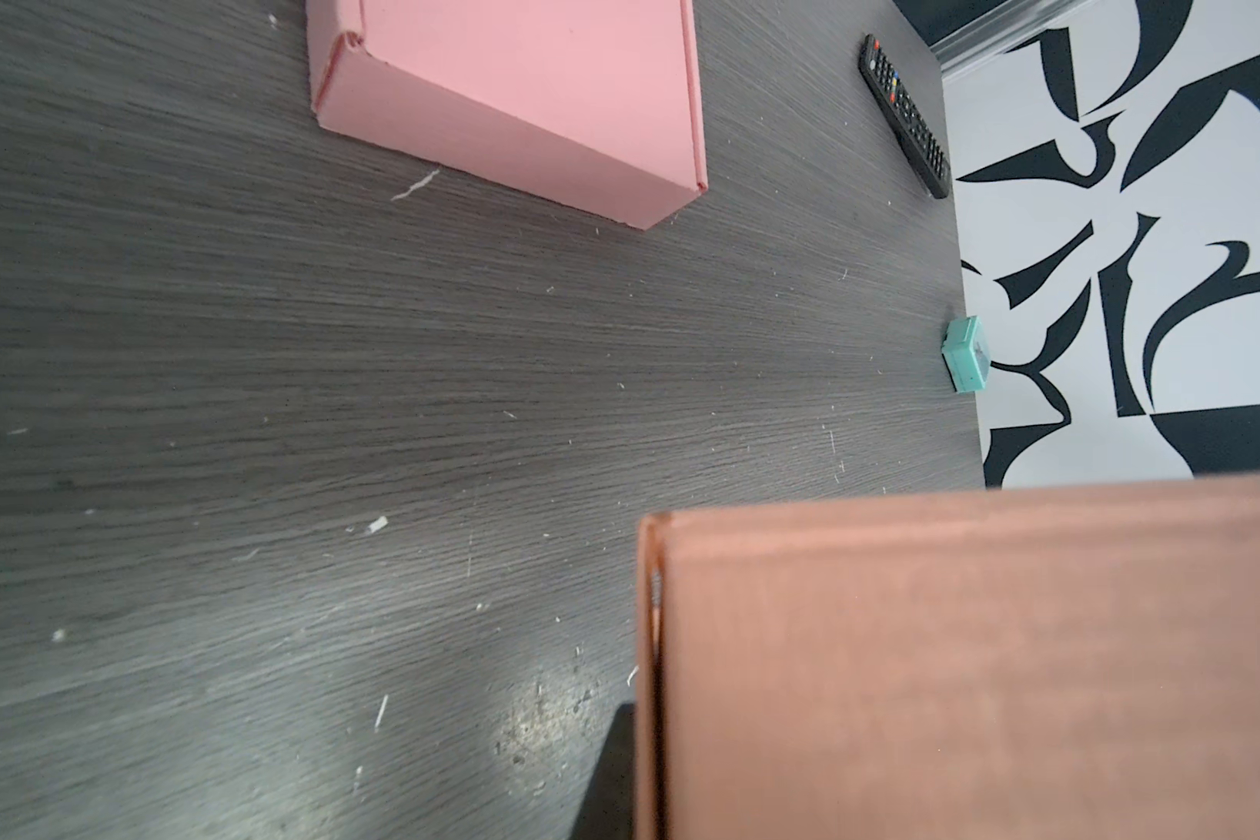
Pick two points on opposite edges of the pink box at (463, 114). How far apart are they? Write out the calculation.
Physical size ~ 15.8 cm
Edge pixels: (315, 114), (700, 114)
Size in the image = 700 - 315 = 385 px
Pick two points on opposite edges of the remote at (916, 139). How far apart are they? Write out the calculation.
Physical size ~ 17.6 cm
Edge pixels: (862, 46), (948, 195)
Size in the image = sqrt((948 - 862)**2 + (195 - 46)**2) = 172 px
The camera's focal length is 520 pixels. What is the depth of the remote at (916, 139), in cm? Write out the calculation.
Distance from the camera = focal length * physical size / size in the image = 520 * 17.6 / 172 = 53.2 cm
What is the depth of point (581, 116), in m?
0.196
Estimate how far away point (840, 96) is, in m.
0.450
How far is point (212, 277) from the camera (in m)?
0.150
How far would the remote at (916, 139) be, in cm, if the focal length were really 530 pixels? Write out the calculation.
Distance from the camera = focal length * physical size / size in the image = 530 * 17.6 / 172 = 54.2 cm
